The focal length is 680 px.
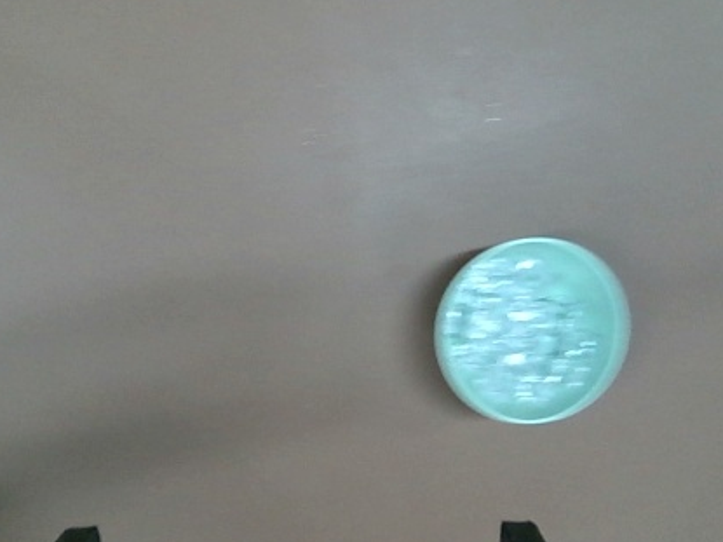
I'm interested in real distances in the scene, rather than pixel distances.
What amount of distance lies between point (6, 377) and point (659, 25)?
0.569 meters

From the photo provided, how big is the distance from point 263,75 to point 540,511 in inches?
16.14

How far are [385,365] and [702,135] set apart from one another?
308 mm

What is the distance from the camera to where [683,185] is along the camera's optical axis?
53.7 centimetres

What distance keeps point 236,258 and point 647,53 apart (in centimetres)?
35.3

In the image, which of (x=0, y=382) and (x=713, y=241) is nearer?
(x=0, y=382)

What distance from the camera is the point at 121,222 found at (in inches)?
19.78

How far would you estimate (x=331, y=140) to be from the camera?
0.511m

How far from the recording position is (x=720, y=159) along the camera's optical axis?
0.538 m

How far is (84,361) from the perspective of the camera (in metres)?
0.509

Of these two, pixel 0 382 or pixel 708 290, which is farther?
pixel 708 290

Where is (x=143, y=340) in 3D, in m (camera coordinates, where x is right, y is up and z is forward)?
(-0.167, -0.054, 0.511)

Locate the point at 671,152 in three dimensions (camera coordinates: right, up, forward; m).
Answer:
(0.243, 0.093, 0.534)

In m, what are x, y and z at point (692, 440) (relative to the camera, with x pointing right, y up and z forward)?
(0.274, -0.140, 0.557)

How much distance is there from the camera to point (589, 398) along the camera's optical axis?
1.603 ft

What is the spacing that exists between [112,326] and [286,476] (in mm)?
179

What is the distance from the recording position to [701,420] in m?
0.556

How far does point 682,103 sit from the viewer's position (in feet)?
1.744

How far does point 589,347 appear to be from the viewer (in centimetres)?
50.8

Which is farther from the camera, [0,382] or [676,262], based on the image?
[676,262]

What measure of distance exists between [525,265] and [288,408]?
8.38 inches
